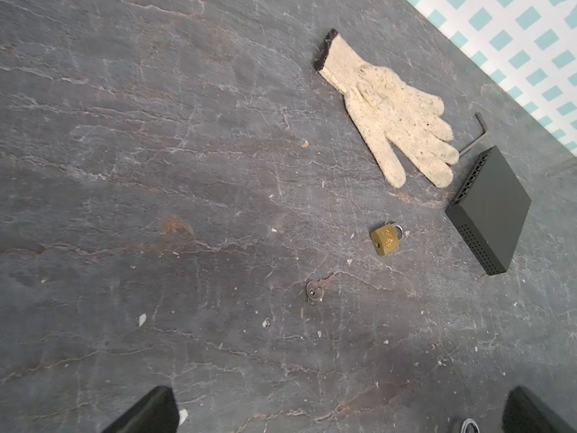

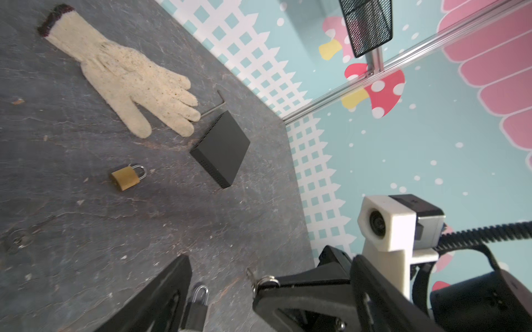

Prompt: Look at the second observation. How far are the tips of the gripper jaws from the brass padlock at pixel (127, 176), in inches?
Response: Around 9.4 inches to the brass padlock at pixel (127, 176).

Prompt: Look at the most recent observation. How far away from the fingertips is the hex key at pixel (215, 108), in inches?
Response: 16.8 inches, roughly.

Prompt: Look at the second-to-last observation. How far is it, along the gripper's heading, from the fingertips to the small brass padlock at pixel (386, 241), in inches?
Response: 8.6 inches more.

